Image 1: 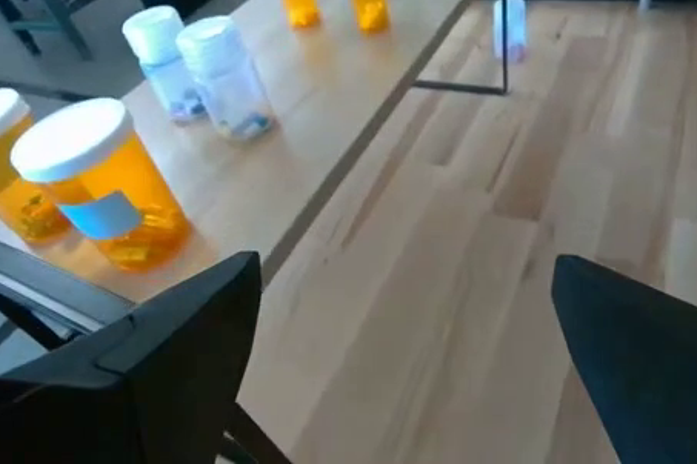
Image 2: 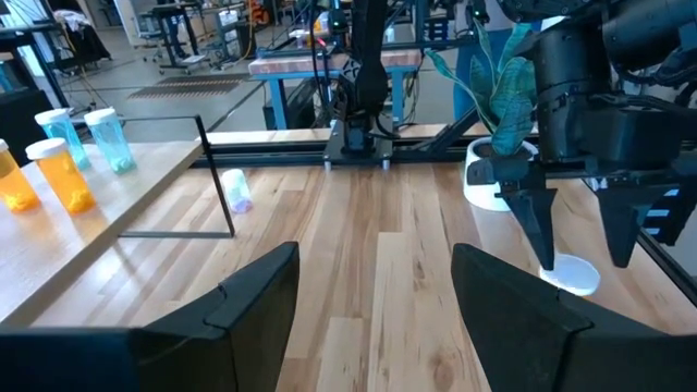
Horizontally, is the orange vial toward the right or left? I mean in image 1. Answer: left
